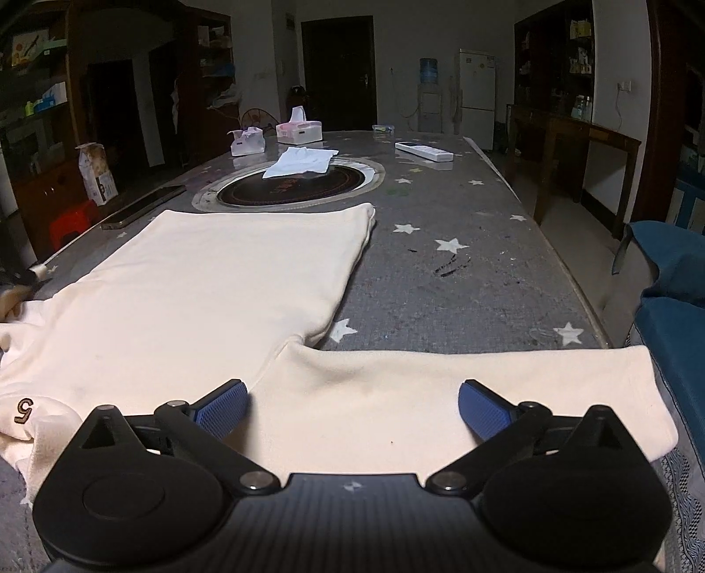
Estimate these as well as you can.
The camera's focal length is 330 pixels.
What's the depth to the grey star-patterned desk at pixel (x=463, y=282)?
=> It's roughly 23.5 centimetres from the lens.
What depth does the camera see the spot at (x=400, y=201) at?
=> It's 37.8 centimetres away.
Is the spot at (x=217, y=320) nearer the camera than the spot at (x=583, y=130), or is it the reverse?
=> Should be the spot at (x=217, y=320).
